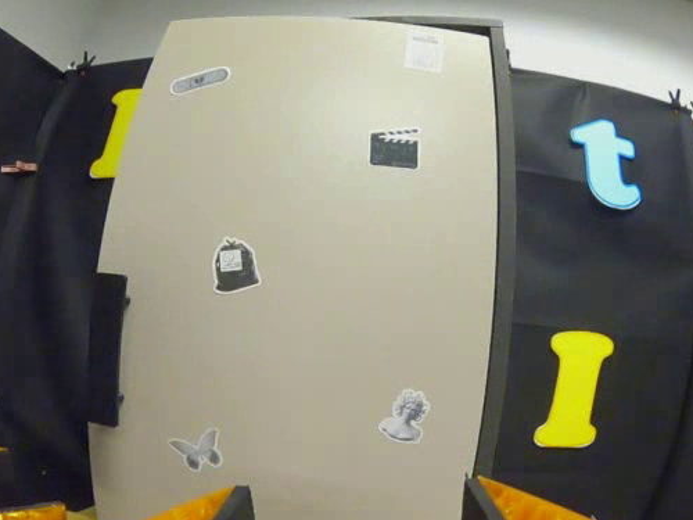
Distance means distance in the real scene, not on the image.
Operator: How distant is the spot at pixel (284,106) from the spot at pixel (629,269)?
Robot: ~89.6 centimeters
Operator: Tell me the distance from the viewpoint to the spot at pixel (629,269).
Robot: ~92.2 centimeters
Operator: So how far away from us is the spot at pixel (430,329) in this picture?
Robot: ~43.0 centimeters
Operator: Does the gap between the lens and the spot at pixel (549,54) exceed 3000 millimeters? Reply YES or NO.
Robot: NO
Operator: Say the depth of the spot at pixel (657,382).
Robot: ~84.4 centimeters
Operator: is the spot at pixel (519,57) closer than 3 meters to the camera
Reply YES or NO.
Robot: YES
